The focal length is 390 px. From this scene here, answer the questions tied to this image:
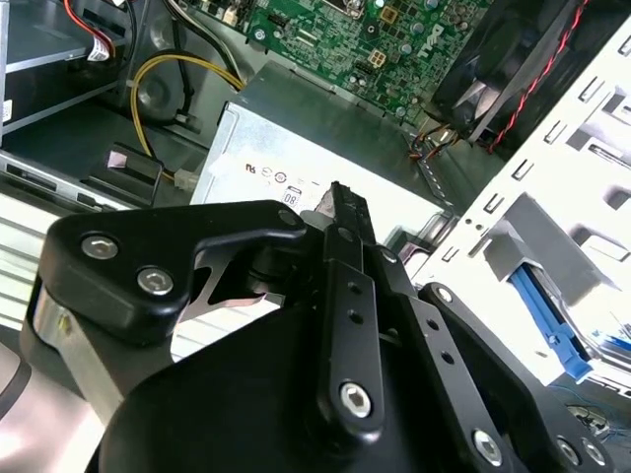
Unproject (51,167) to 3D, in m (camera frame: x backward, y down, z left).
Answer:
(-0.233, -0.041, 0.158)

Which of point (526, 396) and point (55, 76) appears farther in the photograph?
point (55, 76)

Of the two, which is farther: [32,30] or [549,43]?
[32,30]

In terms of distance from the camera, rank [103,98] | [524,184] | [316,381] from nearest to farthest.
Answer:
[316,381]
[524,184]
[103,98]

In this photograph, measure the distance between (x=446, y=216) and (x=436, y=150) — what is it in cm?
8.1

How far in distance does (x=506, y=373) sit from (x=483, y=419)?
26 millimetres

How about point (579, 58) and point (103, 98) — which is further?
point (103, 98)

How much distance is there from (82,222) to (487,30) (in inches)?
9.93

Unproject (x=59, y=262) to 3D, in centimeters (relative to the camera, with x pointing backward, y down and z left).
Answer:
(-7.0, 0.5, 4.6)

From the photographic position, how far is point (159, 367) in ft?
0.228

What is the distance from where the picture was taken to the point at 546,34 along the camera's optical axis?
0.172 meters

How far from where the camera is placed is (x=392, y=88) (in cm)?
32.2

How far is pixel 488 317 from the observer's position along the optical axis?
1.551ft

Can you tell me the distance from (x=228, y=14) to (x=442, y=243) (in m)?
0.230

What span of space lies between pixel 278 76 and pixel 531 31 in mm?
174

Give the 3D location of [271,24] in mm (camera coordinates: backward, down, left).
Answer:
(-303, -164, 33)

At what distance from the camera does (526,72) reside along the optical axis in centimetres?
18.0

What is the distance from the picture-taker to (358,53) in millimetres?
310

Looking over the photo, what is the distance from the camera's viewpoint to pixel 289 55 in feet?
1.032

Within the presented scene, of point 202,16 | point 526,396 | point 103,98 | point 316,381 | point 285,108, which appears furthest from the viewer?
point 103,98

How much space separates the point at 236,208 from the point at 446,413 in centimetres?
7.2

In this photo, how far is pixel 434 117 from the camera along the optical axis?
0.996ft

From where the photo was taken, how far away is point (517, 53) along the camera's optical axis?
7.81 inches
